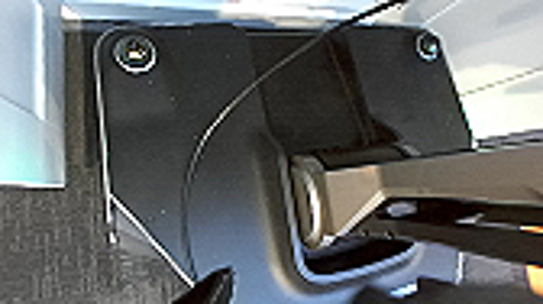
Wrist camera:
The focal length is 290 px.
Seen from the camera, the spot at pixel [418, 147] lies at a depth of 52 cm.
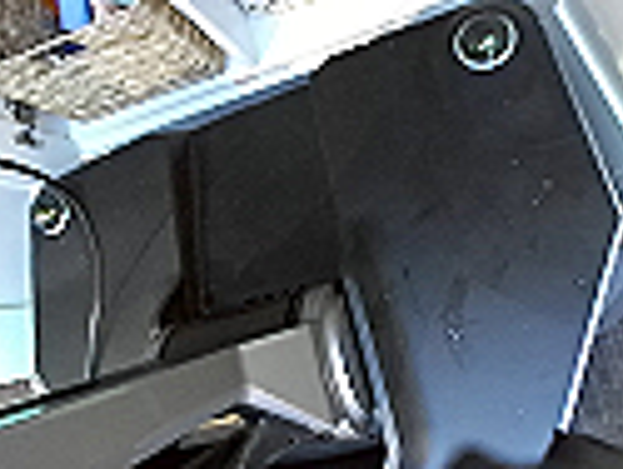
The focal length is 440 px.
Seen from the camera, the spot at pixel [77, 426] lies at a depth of 17 cm.
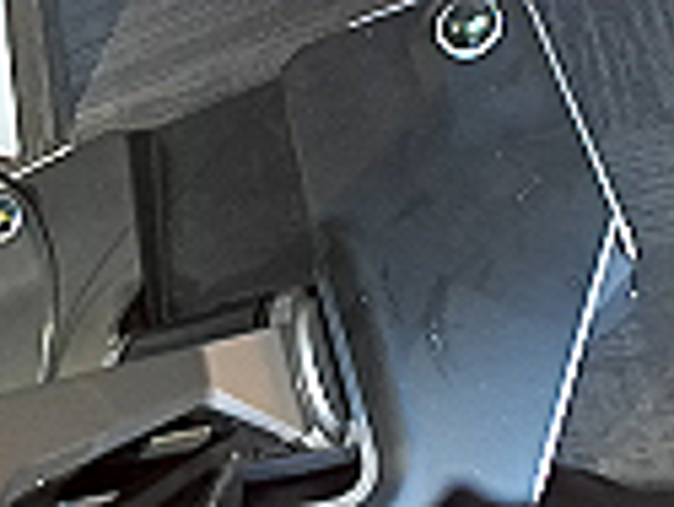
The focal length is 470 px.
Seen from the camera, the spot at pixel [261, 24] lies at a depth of 76 cm.
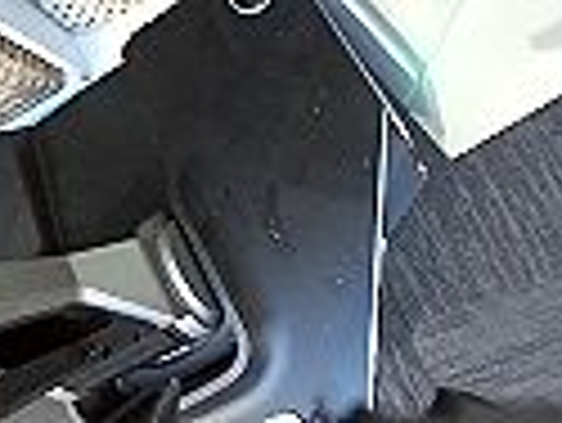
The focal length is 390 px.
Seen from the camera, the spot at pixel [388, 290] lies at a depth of 66 cm.
